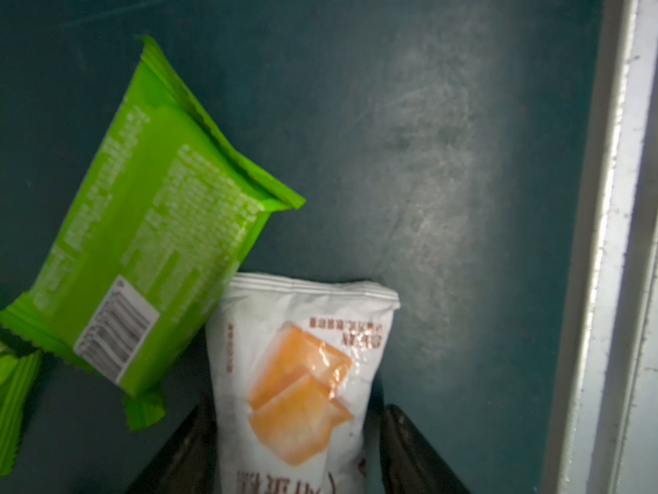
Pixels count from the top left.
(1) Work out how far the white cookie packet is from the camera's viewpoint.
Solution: It's 7.6 centimeters away.
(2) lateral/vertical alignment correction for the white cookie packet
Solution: 0.1 centimeters left and 3.6 centimeters up should do it.
